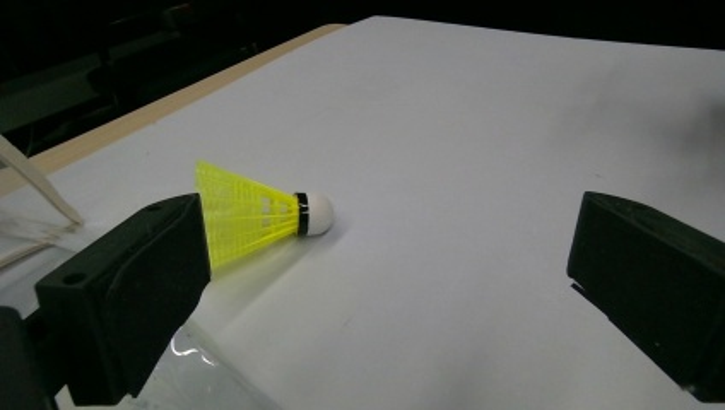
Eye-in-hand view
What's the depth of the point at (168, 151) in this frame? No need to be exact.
Roughly 33 cm

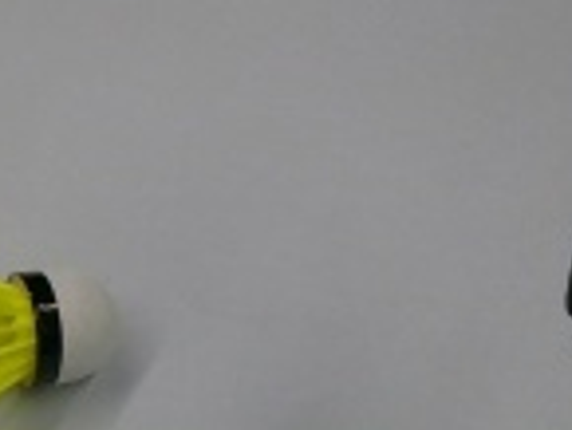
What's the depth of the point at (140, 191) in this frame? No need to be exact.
Roughly 25 cm

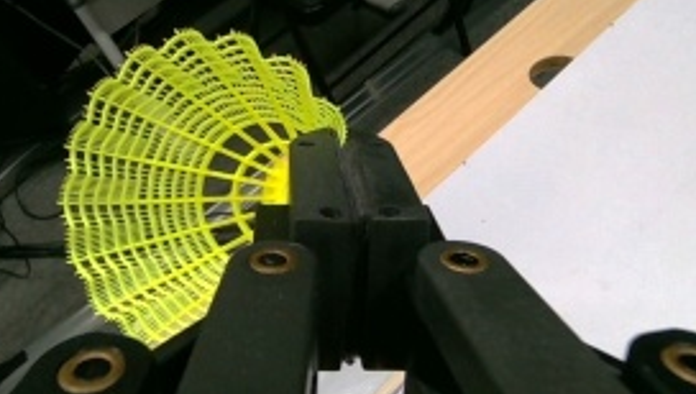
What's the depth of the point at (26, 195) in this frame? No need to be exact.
Roughly 158 cm

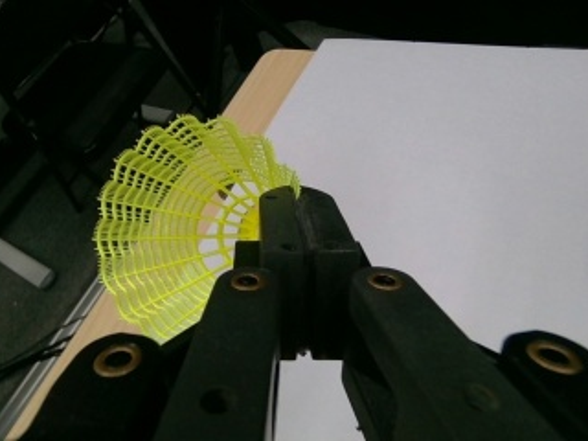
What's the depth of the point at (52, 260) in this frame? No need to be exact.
Roughly 134 cm

